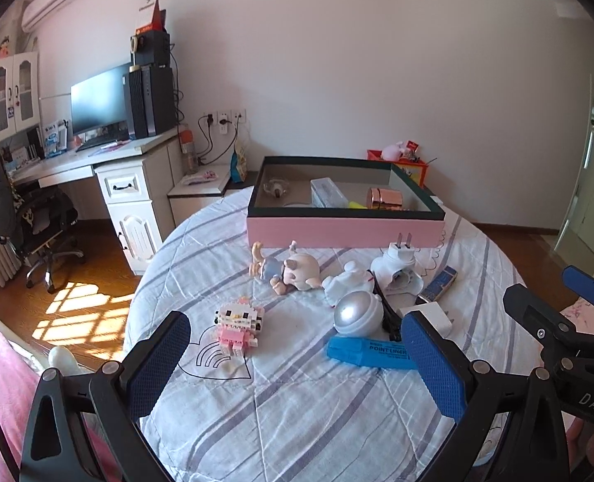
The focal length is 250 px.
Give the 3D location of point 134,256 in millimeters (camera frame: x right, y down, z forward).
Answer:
(-895, 84, 1197)

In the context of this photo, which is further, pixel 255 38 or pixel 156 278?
pixel 255 38

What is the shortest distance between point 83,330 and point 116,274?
0.445 m

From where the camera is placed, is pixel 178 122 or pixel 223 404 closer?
pixel 223 404

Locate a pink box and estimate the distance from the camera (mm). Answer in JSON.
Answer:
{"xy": [344, 232], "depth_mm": 334}

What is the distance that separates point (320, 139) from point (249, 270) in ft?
4.346

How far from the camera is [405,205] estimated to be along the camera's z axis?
45.6 cm

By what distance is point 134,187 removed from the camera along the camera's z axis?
97.0cm

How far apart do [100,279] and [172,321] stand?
1633 millimetres

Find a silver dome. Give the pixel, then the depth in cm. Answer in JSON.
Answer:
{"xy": [356, 315], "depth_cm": 20.7}

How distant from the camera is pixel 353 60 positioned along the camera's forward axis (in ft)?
3.801

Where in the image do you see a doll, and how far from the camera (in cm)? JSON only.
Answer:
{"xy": [287, 268], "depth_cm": 27.4}

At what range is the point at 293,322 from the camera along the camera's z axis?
0.239 m

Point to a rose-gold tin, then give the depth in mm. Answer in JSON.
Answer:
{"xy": [383, 198], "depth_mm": 389}

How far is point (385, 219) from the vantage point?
0.325 m

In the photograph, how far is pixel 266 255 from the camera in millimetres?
328

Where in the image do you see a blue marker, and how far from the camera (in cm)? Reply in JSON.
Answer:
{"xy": [369, 351], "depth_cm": 19.6}

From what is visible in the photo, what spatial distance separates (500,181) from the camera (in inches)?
61.51

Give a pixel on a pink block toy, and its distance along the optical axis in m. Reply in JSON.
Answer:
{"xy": [239, 326], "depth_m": 0.211}

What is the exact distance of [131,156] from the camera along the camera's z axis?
3.010 ft

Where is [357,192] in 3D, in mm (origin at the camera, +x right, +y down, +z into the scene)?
(122, -99, 499)

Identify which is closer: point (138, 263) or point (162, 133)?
point (162, 133)

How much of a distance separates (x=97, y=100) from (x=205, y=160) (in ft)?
2.844
